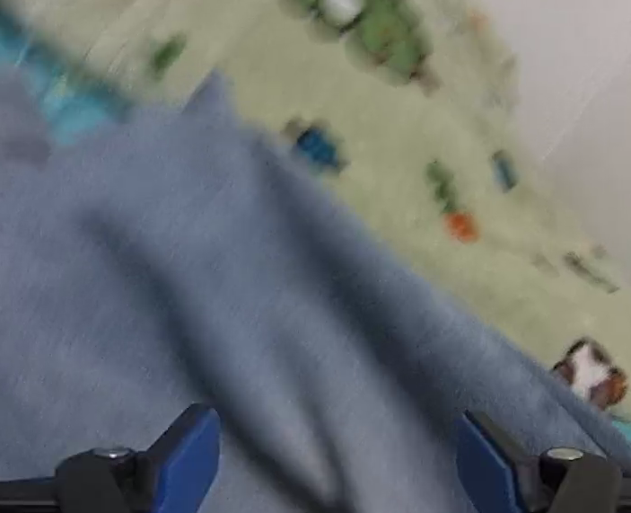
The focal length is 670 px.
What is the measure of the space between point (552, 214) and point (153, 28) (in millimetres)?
538

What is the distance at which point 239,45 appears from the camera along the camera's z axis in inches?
22.12

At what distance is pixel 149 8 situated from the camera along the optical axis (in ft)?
1.77

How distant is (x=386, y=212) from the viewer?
577 millimetres

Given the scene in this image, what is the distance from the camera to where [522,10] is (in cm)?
114.3

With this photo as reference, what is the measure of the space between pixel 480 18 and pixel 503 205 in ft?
1.56

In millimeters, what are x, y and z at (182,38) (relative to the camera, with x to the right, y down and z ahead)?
(-114, -186, 543)

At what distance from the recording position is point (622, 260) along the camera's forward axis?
40.29 inches

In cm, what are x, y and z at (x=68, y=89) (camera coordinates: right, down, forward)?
(-20.5, -13.8, 51.4)

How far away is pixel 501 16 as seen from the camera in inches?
45.12

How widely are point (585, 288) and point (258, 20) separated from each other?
439 millimetres

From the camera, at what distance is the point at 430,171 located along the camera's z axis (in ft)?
2.05

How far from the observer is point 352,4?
0.64 metres

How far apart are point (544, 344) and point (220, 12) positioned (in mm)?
422

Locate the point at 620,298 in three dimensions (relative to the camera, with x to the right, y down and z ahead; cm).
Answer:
(35.6, 4.9, 72.2)

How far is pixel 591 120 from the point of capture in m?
1.23
